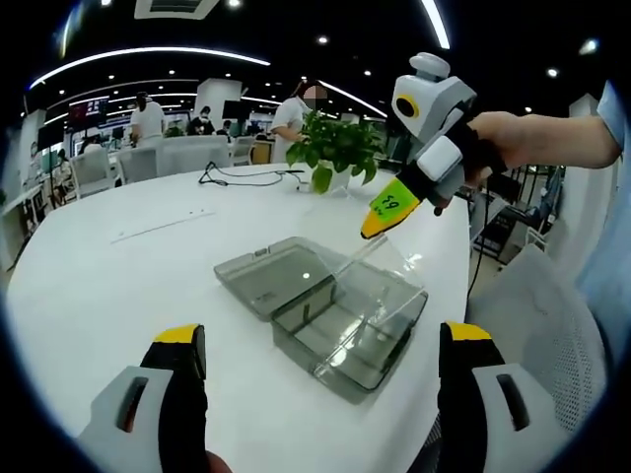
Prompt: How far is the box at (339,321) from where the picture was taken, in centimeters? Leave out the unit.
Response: 24.1

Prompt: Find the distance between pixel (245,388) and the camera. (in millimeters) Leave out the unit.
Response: 144

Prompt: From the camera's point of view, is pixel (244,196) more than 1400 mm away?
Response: no

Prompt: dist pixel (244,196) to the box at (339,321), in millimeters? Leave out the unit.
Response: 521

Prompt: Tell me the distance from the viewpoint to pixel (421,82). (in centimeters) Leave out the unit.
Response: 13.2

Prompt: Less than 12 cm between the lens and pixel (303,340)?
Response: no

